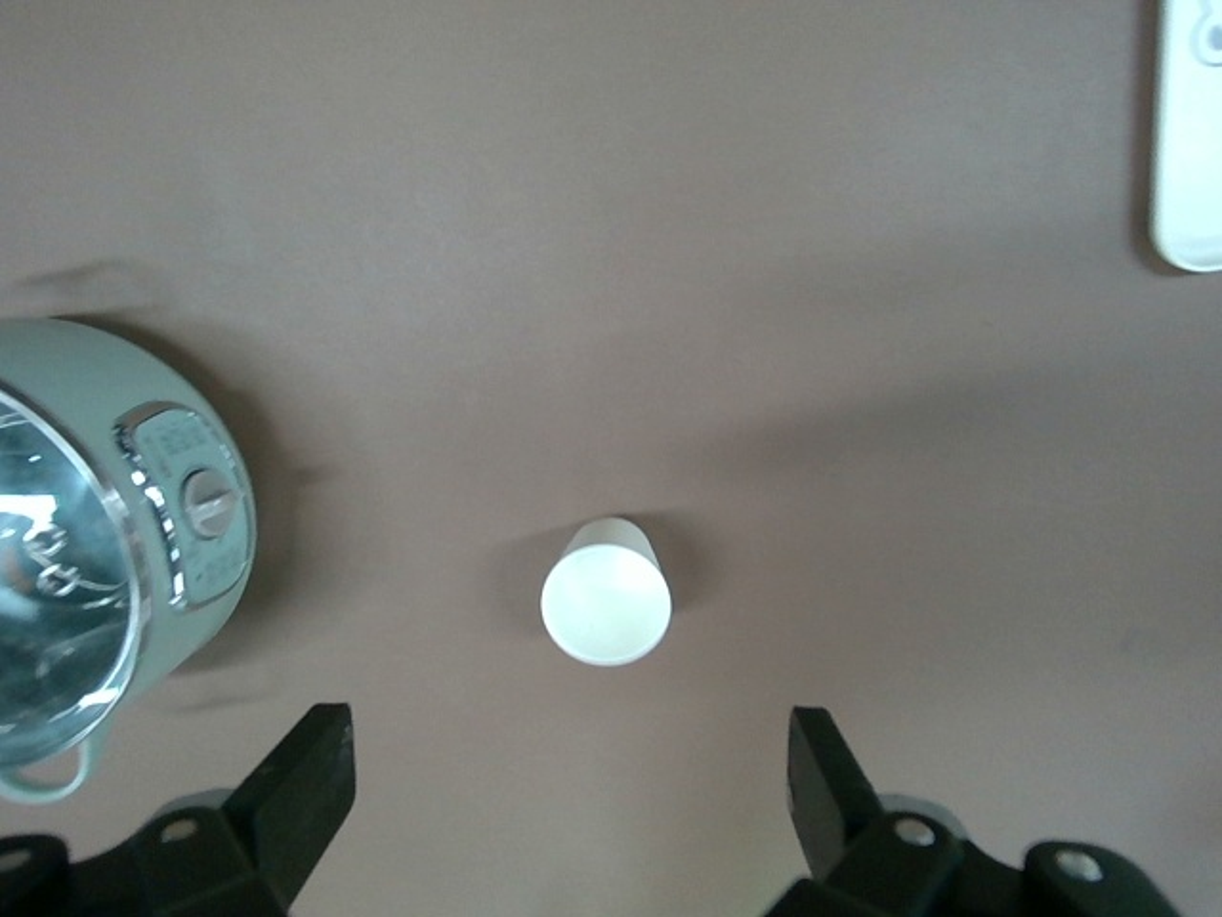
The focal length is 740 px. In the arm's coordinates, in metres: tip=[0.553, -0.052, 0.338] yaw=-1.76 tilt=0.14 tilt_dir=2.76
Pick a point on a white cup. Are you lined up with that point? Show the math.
White cup: at (604, 600)
Where the gripper would land: (614, 446)
Error right in the image ~ -0.005 m
Error up in the image ~ -0.077 m
Image right, in the arm's axes = (cos(yaw), sin(yaw)) = (cos(-1.76), sin(-1.76)) = (-0.188, -0.982)
Image up, in the arm's axes = (-sin(yaw), cos(yaw)) = (0.982, -0.188)
Move = error right * image right + error up * image up = -0.005 * (-0.188, -0.982) + (-0.077) * (0.982, -0.188) = (-0.075, 0.019) m
Target = tip + move = (0.553, -0.052) + (-0.075, 0.019) = (0.478, -0.033) m
Distance to move = sqrt((-0.075)**2 + 0.019**2) = 0.077 m
Lined up (within 0.02 m)? 0.077 >= 0.02, so no
